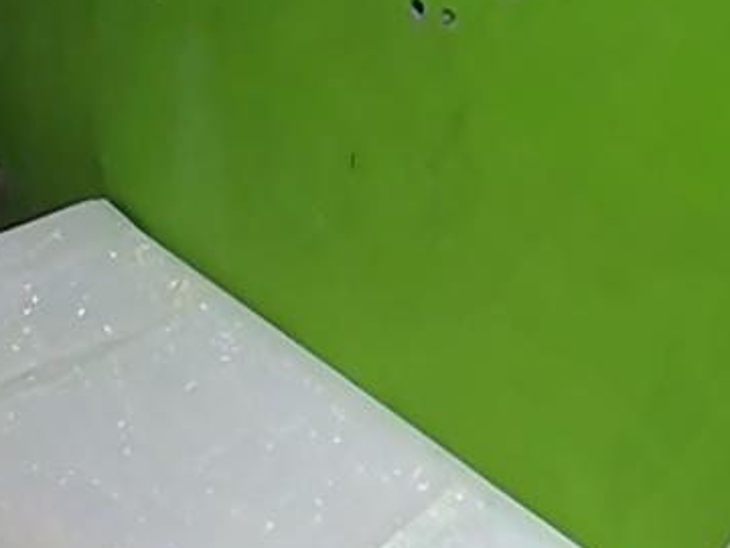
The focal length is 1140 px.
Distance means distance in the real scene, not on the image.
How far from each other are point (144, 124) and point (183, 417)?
11.00 inches

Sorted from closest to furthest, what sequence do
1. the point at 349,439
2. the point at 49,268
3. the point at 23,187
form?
the point at 349,439 → the point at 49,268 → the point at 23,187

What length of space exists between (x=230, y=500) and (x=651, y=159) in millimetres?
334

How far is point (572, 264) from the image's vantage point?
26.84 inches

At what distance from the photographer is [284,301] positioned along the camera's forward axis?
0.879 m

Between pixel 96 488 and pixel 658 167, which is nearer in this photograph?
pixel 658 167

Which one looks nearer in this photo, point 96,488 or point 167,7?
point 96,488

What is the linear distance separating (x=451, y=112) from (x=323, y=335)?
0.240 m

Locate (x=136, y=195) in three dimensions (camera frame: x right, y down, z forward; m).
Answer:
(-0.196, -0.067, 0.973)

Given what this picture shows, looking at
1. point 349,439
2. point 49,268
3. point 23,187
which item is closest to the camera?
point 349,439

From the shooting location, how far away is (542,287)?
2.315ft

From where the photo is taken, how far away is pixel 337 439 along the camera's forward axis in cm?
78.7

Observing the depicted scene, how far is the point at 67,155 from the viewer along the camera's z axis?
0.991m

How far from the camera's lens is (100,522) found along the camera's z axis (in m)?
0.690

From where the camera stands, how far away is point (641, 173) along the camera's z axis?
0.626m

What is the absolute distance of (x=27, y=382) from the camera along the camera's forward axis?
2.594 feet

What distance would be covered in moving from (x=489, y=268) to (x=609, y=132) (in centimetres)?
13.6

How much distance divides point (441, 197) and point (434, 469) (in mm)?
188

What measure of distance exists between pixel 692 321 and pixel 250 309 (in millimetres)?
373

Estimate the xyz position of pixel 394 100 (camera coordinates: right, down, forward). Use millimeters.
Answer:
(18, -108, 715)

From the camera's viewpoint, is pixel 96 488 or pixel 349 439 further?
pixel 349 439

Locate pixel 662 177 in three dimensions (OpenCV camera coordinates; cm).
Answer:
(15.7, -5.1, 61.9)

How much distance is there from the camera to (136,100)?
93.7cm
